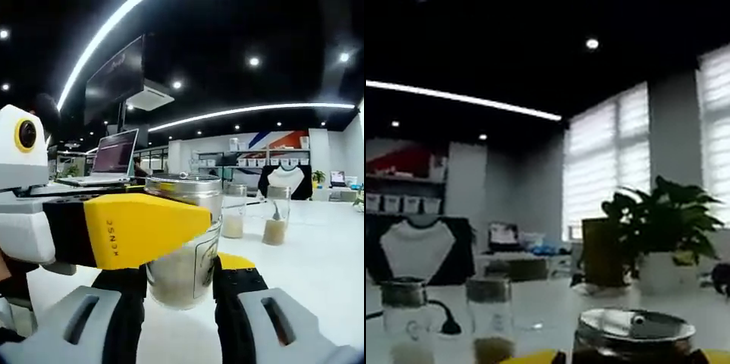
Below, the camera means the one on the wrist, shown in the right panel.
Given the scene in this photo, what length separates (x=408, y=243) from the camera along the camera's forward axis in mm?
1181

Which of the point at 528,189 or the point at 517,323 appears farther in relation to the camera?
the point at 528,189

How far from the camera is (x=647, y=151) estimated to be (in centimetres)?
327.5

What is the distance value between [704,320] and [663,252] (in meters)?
0.350

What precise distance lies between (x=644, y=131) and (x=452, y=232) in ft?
8.752

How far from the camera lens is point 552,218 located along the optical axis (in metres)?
4.869

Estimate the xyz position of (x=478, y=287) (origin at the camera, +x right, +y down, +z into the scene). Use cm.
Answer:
(-8.2, 11.4, 34.3)

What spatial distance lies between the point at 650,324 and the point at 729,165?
8.890 ft

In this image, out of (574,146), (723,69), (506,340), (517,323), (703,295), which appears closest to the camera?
(506,340)

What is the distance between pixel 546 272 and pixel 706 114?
2132mm

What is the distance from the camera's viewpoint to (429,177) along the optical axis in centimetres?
504.5

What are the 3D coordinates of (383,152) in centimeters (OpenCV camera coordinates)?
(-279.2, -52.3, 489.7)

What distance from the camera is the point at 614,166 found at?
3.748 metres

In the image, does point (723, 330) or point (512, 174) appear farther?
point (512, 174)

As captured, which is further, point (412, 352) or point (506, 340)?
point (506, 340)

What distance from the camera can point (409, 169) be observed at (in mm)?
5024

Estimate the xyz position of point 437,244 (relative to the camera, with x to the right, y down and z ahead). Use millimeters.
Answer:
(-440, 230, 1192)

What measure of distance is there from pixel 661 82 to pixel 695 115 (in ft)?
2.131

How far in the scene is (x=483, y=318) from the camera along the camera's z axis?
0.335 meters

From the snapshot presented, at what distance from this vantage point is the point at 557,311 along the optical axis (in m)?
0.727

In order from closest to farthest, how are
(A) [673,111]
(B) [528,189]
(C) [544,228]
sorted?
(A) [673,111]
(C) [544,228]
(B) [528,189]

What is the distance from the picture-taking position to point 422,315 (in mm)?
302

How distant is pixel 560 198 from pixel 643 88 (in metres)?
2.029
